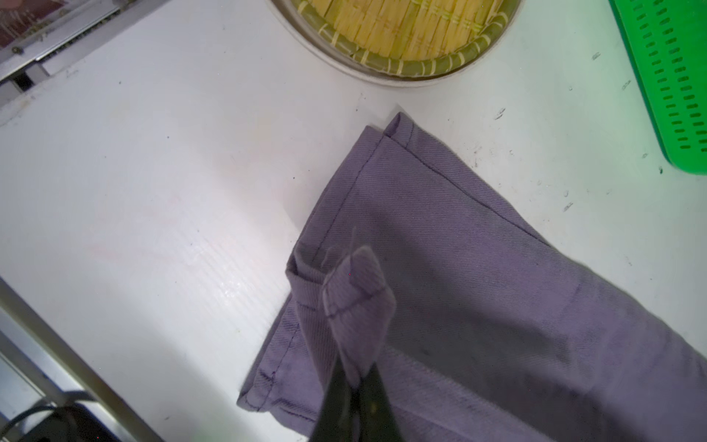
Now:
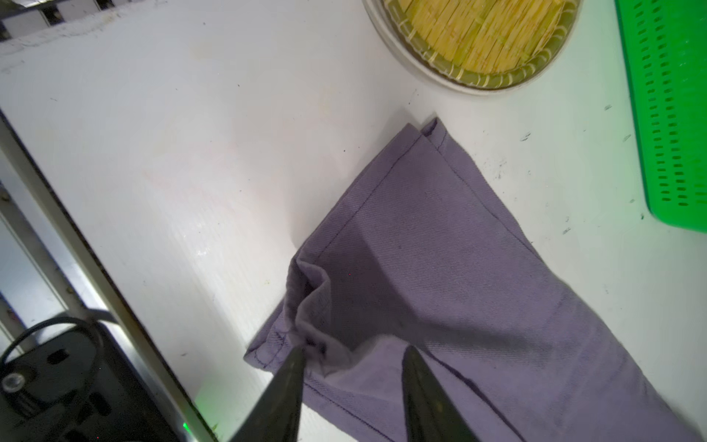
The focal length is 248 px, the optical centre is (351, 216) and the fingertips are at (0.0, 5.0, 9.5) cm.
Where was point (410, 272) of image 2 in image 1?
[404, 283]
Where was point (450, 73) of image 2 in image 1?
[389, 70]
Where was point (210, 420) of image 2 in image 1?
out of view
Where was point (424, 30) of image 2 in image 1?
[351, 29]
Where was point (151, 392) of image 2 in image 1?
out of view
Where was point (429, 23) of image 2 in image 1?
[357, 20]
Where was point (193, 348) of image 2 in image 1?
[174, 410]
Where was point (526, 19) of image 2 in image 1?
out of view
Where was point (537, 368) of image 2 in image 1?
[555, 362]
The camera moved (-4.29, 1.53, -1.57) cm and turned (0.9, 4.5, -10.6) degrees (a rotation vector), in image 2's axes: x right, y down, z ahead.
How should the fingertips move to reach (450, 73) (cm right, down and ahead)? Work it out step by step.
In image 1: (389, 70)
Lens distortion: small
With the camera's turn undone = (389, 70) rotated by (-0.9, -4.5, 10.6) degrees = (394, 84)
Shift in x = 394 - 450 = -56 px
Pixels from centre = 394 - 351 = 43 px
Depth = (focal length * move right - pixels from centre * move ahead) / shift = (248 * (-4.29) - 43 * (-1.57)) / (-56) = (-1063.92 - (-67.51)) / (-56) = -996.41 / (-56) = 17.8 cm
Right of the camera ~ 7.1 cm
Down from the camera ~ -9.7 cm
Offset = (right, down, depth) - fingertips = (7.1, -9.7, 17.8) - (0.0, 5.0, 9.5) = (7.1, -14.7, 8.3) cm
If I closed now, would that point be between the fingertips? no
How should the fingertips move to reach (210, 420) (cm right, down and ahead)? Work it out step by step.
In image 1: out of view, so can't triangulate
Estimated depth ~ 17.3 cm
Right of the camera ~ -9.9 cm
Down from the camera ~ 13.4 cm
Offset = (right, down, depth) - fingertips = (-9.9, 13.4, 17.3) - (0.0, 5.0, 9.5) = (-9.9, 8.4, 7.8) cm
If I closed now, would that point be between the fingertips? no
